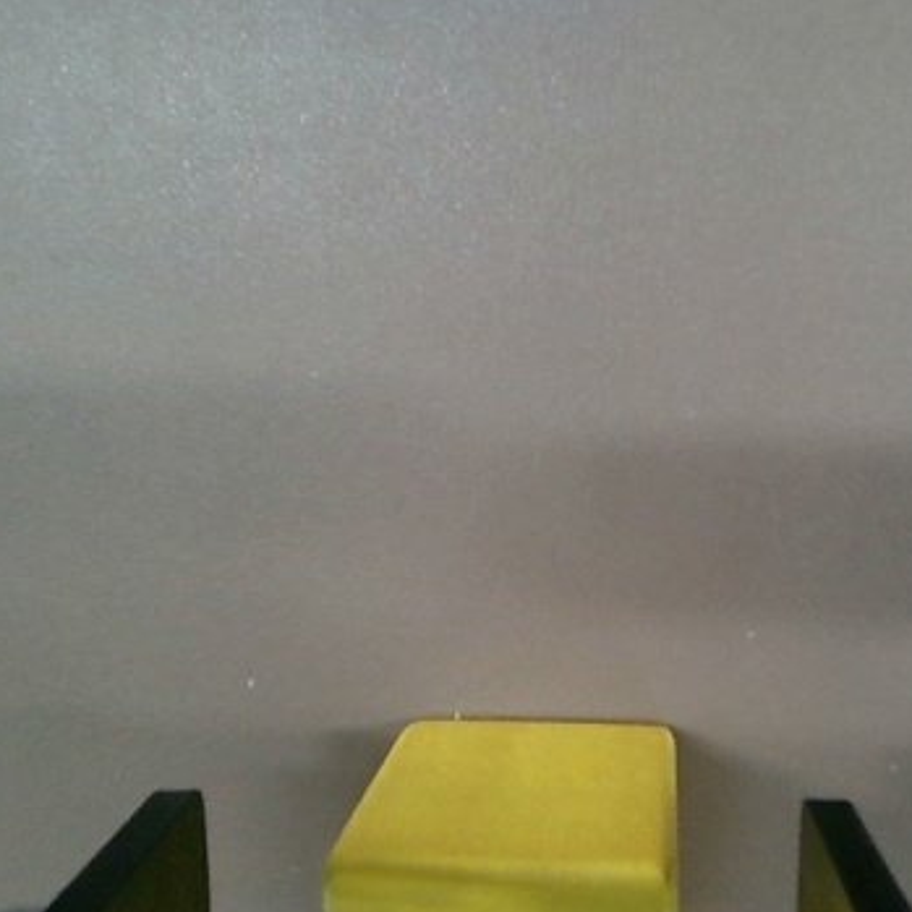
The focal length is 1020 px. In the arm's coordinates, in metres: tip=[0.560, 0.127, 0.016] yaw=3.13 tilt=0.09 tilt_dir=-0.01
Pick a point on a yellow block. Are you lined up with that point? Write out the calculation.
Yellow block: pixel (500, 902)
Going straight down, the gripper lands at: (512, 824)
Offset right in the image ≈ 0.002 m
Offset up in the image ≈ 0.002 m
Image right, in the arm's axes = (cos(yaw), sin(yaw)) = (cos(3.13), sin(3.13)) = (-1.000, 0.012)
Image up, in the arm's axes = (-sin(yaw), cos(yaw)) = (-0.012, -1.000)
Move = offset right × image right + offset up × image up = 0.002 × (-1.000, 0.012) + 0.002 × (-0.012, -1.000) = (-0.002, -0.002) m
Target = tip + move = (0.560, 0.127) + (-0.002, -0.002) = (0.558, 0.125) m
Length of the move = √((-0.002)² + (-0.002)²) = 0.003 m
Lined up (within 0.02 m)? 0.003 < 0.02, so yes
